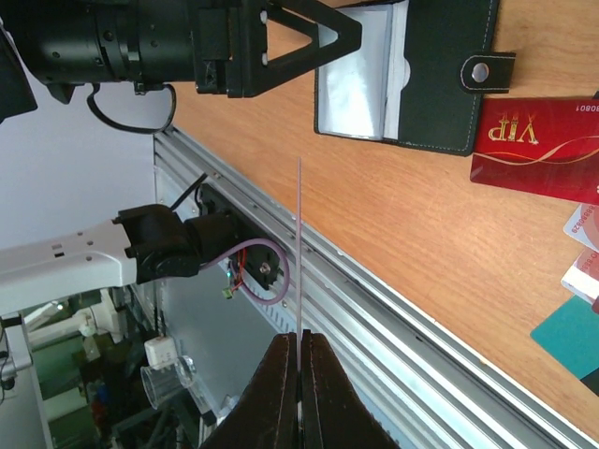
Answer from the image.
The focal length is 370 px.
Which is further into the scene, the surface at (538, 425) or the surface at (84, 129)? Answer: The surface at (84, 129).
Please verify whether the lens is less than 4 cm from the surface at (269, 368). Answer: no
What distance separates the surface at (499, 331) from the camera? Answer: The camera is 25.5 cm from the surface at (499, 331).
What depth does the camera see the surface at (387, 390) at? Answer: Roughly 35.1 cm from the viewpoint.
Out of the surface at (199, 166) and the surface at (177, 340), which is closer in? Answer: Going with the surface at (199, 166).
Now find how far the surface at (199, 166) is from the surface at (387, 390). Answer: Estimated: 41.0 cm.
